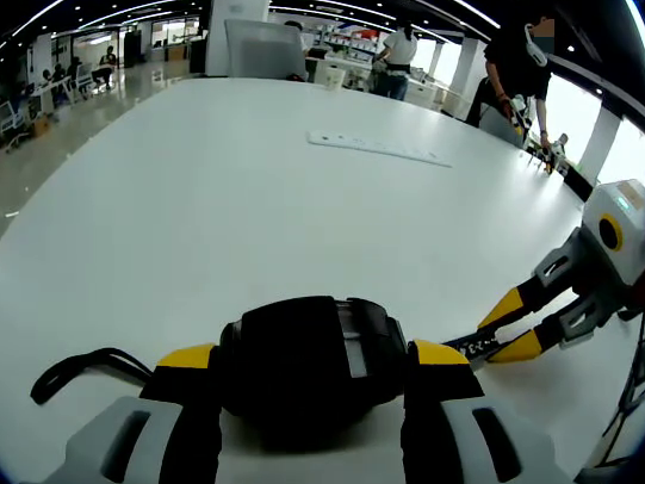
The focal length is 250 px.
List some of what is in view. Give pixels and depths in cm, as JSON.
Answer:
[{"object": "case", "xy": [310, 361], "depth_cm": 7.6}]

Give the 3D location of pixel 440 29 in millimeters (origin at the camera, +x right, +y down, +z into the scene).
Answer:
(3029, -5307, 4102)

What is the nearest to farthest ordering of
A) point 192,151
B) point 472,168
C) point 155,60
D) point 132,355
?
point 132,355
point 192,151
point 472,168
point 155,60

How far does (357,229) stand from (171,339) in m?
0.20

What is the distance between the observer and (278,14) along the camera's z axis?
13.384 ft

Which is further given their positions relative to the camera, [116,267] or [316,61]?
[316,61]

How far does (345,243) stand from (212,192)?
15.9 cm

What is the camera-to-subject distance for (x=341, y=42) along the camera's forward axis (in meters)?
4.48

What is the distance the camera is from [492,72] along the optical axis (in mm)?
864

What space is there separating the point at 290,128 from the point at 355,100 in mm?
431

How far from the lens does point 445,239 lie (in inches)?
11.17

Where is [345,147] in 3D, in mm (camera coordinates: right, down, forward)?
(40, -165, 417)

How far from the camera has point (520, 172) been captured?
661mm

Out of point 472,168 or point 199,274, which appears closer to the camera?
point 199,274

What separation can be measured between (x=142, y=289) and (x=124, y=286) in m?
0.02

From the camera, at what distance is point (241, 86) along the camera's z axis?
677 millimetres

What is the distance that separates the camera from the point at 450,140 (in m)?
0.65

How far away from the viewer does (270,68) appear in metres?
0.93
